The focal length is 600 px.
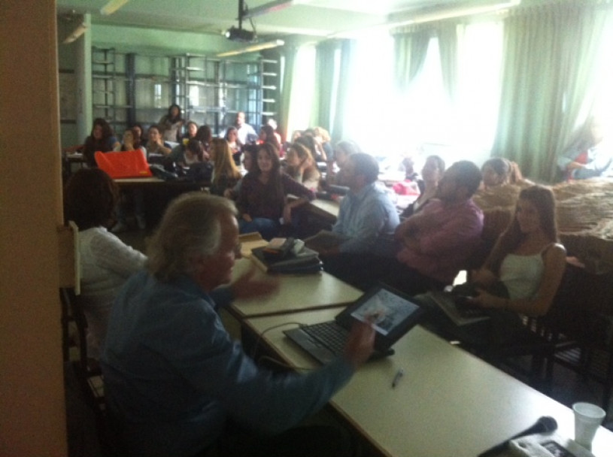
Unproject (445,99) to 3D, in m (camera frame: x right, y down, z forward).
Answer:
(1.96, -1.82, 8.45)

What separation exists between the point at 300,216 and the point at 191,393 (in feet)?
13.2

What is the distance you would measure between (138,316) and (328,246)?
258 centimetres

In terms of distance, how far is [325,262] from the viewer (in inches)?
159

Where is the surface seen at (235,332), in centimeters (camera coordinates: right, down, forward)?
(-41, 60, 343)

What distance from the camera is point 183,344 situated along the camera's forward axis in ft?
4.86

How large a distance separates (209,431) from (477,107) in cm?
714

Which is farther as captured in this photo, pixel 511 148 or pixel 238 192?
pixel 511 148

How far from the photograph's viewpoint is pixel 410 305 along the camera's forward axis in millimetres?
2014

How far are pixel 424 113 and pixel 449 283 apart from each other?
19.8 feet

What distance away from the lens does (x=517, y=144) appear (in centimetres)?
718

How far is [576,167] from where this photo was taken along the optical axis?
6.25 meters

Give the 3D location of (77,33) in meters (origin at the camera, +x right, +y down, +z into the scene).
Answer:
(-3.56, -3.04, 9.34)

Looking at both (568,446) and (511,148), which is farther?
(511,148)

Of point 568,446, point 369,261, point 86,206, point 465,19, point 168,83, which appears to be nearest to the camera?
point 568,446

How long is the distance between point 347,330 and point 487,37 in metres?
6.76

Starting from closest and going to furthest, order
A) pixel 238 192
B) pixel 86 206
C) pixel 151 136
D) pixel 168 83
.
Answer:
pixel 86 206 → pixel 238 192 → pixel 151 136 → pixel 168 83

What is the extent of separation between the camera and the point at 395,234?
3998mm

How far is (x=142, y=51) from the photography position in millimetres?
12492

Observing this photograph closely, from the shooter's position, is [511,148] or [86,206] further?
[511,148]

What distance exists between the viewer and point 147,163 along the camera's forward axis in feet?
25.0

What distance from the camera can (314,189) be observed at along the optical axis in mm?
6234

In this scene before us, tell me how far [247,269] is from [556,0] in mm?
5367
